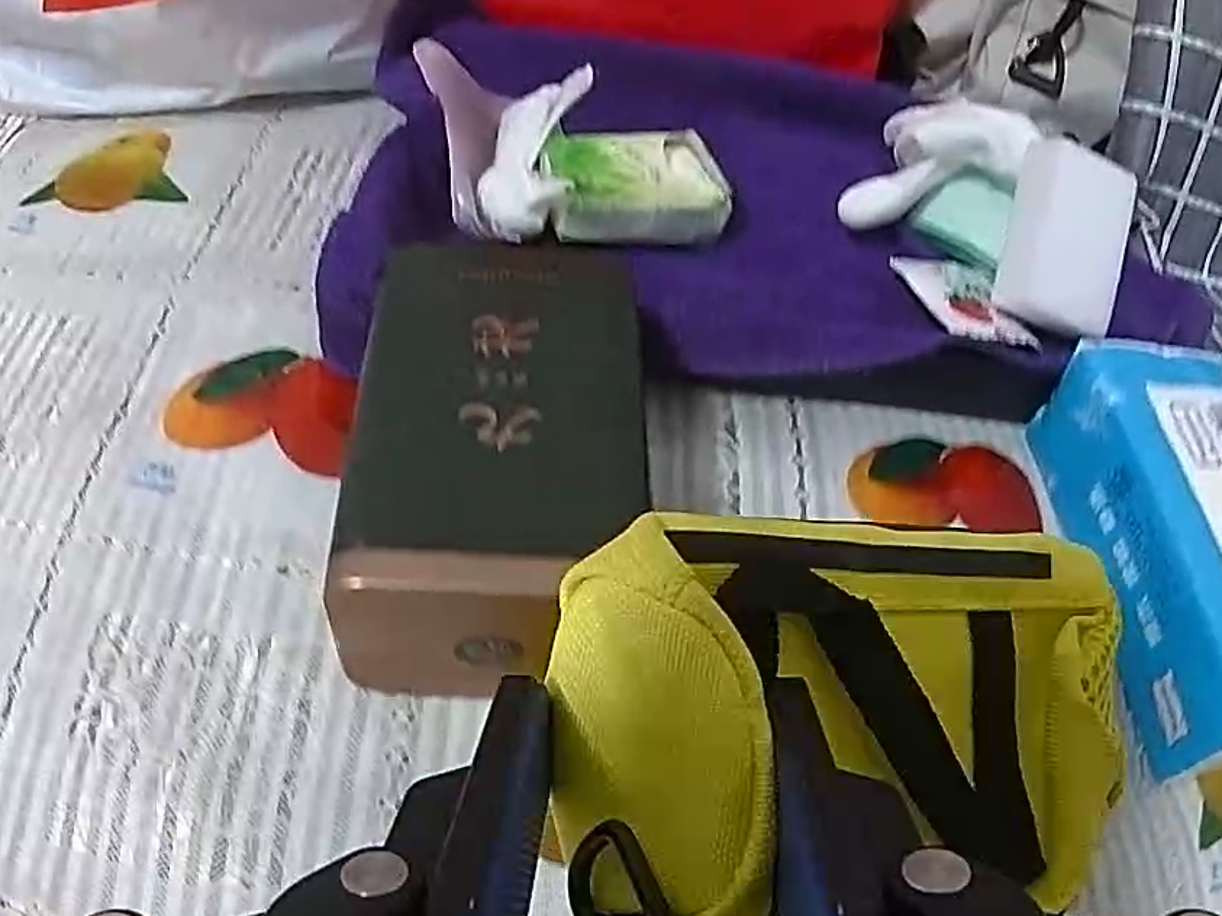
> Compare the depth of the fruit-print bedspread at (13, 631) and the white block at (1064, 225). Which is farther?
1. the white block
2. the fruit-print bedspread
1. the white block
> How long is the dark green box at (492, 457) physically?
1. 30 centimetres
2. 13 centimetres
2. 13 centimetres
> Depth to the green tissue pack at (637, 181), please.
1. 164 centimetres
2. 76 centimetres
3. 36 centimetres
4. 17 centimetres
3. 36 centimetres
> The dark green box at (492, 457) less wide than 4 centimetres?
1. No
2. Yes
1. No
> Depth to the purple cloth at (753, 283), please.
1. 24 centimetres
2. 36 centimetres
2. 36 centimetres
